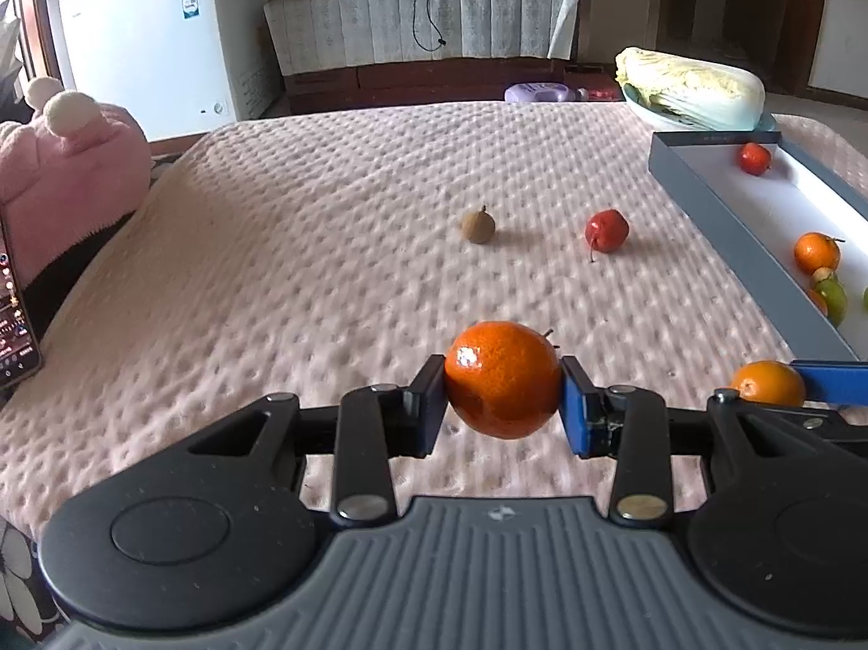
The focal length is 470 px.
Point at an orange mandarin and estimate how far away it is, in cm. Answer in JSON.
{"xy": [503, 380], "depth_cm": 13.2}
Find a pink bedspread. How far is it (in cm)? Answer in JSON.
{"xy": [314, 252], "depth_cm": 35.1}
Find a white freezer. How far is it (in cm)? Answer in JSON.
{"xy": [164, 50], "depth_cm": 133.7}
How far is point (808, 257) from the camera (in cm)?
31.3
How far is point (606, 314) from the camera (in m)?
0.302
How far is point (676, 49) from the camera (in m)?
2.771
